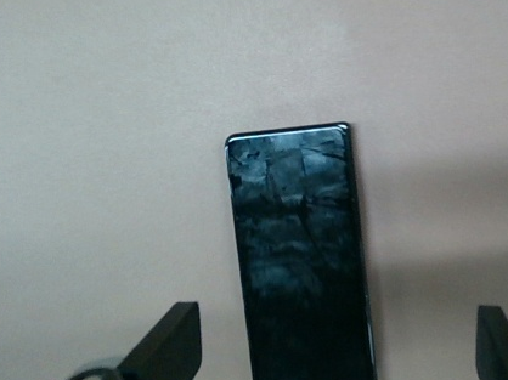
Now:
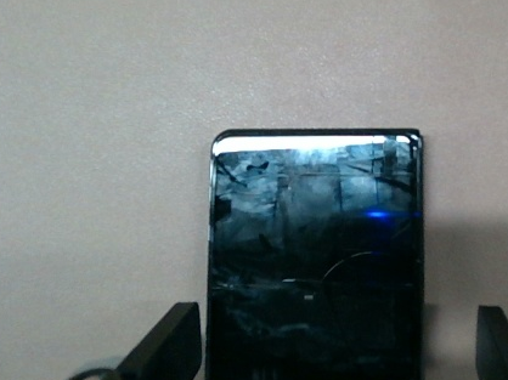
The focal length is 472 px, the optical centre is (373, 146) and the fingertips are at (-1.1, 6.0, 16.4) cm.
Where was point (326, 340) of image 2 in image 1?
[305, 249]
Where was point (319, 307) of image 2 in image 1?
[299, 231]
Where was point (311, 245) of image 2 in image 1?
[290, 197]
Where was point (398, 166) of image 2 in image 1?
[335, 146]
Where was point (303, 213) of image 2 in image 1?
[283, 179]
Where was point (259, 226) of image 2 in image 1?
[259, 189]
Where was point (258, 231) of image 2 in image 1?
[258, 192]
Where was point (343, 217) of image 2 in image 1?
[306, 179]
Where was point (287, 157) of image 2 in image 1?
[269, 147]
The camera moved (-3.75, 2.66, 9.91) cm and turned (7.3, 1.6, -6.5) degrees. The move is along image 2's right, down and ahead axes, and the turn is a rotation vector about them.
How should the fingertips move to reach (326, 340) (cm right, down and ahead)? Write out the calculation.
Same point in image 1: (305, 249)
Lens distortion: small
Corrected for the turn = (305, 249) rotated by (-7.3, -1.6, 6.5) degrees = (274, 305)
Shift in x = 274 - 326 = -52 px
Pixels from centre = 274 - 373 = -99 px
Depth = (focal length * move right - pixels from centre * move ahead) / shift = (472 * (-3.75) - (-99) * 9.91) / (-52) = (-1770 - (-981.09)) / (-52) = -788.91 / (-52) = 15.2 cm
Right of the camera = (x - centre x) * depth / focal length = (326 - 373) * 15.2 / 472 = -1.5 cm
Down from the camera = (y - centre y) * depth / focal length = (340 - 146) * 15.2 / 472 = 6.2 cm
Offset = (right, down, depth) - fingertips = (-1.5, 6.2, 15.2) - (-1.1, 6.0, 16.4) = (-0.4, 0.2, -1.2) cm
Between the fingers? yes
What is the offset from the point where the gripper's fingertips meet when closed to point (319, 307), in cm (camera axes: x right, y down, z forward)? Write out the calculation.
Same point in image 1: (299, 231)
Lens distortion: small
Corrected for the turn = (299, 231) rotated by (-7.3, -1.6, 6.5) degrees = (270, 285)
Shift in x = 270 - 319 = -49 px
Pixels from centre = 270 - 373 = -103 px
Depth = (focal length * move right - pixels from centre * move ahead) / shift = (472 * (-3.75) - (-103) * 9.91) / (-49) = (-1770 - (-1020.73)) / (-49) = -749.27 / (-49) = 15.3 cm
Right of the camera = (x - centre x) * depth / focal length = (319 - 373) * 15.3 / 472 = -1.8 cm
Down from the camera = (y - centre y) * depth / focal length = (307 - 146) * 15.3 / 472 = 5.2 cm
Offset = (right, down, depth) - fingertips = (-1.8, 5.2, 15.3) - (-1.1, 6.0, 16.4) = (-0.7, -0.8, -1.1) cm
Between the fingers? yes
